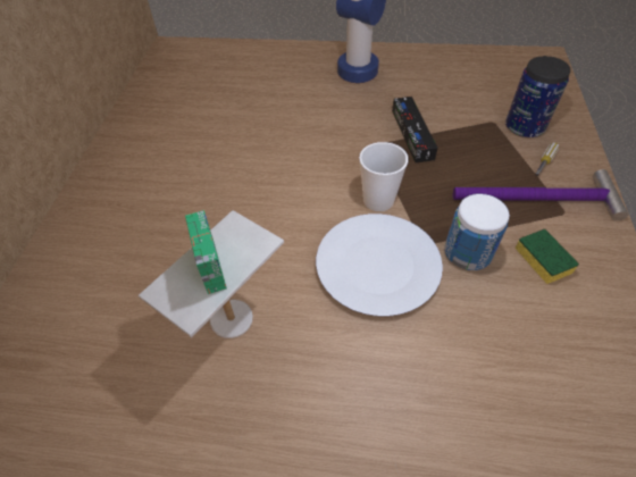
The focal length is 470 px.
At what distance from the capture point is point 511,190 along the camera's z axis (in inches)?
35.39

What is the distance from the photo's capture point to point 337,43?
4.253 feet

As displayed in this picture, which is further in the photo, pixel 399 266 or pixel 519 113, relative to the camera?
pixel 519 113

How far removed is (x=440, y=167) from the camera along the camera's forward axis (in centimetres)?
97.9

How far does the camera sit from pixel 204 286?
1.971 feet

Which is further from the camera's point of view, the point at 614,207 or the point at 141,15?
the point at 141,15

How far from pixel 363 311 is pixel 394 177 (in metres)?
0.245

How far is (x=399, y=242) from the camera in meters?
0.853

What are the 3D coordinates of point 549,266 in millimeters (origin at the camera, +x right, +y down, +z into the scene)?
(384, 47, 784)

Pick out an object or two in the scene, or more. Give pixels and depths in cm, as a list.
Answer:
- box (413,130): 100.1 cm
- plate (378,265): 82.3 cm
- sponge (546,256): 79.8 cm
- cup (377,183): 83.7 cm

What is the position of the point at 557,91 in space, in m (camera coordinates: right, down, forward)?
(0.471, -0.290, 0.936)

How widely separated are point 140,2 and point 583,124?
3.756ft

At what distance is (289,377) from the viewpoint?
0.702 m

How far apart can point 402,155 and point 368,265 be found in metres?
0.212

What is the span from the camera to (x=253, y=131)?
1.069 m

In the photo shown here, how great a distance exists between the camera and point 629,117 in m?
2.322

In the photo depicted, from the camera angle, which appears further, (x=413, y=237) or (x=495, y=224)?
(x=413, y=237)

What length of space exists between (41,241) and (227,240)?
1.473 feet
